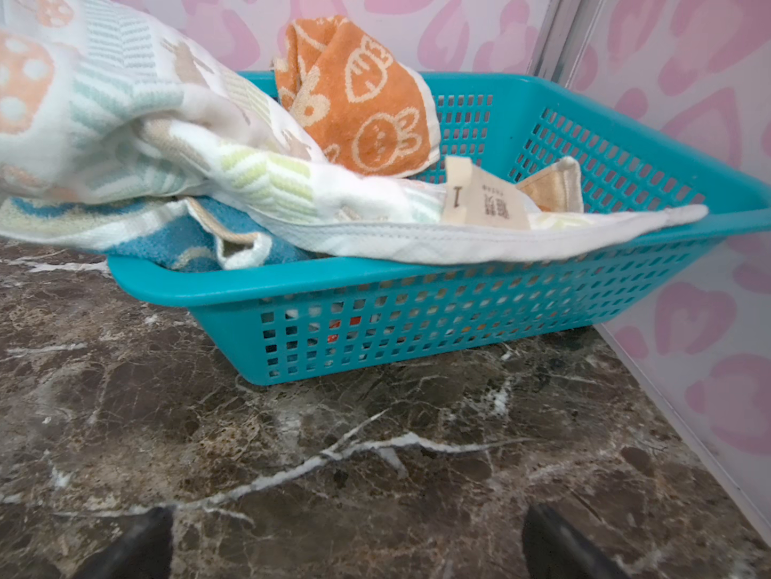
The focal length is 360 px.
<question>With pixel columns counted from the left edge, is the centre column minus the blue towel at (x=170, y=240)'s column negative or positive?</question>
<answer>positive</answer>
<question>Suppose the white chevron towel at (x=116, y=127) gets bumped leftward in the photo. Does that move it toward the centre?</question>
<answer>no</answer>
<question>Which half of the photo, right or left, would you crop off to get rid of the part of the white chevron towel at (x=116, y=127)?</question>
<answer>left</answer>
